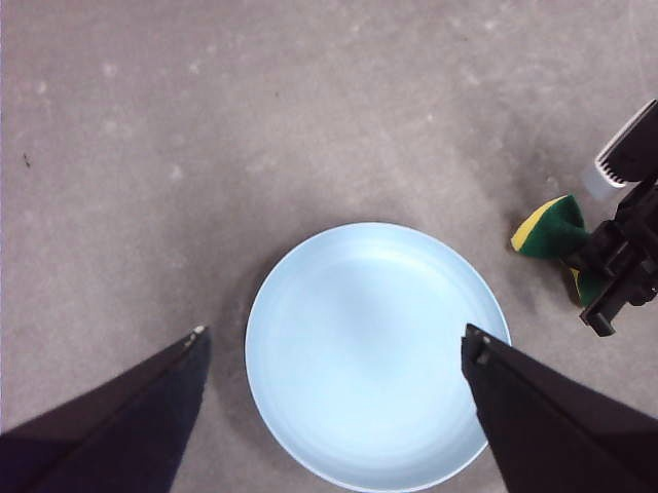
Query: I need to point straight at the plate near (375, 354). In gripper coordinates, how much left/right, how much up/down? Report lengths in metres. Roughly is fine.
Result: 0.03 metres right, 0.14 metres down.
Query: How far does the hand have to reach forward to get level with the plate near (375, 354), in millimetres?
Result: 205 millimetres.
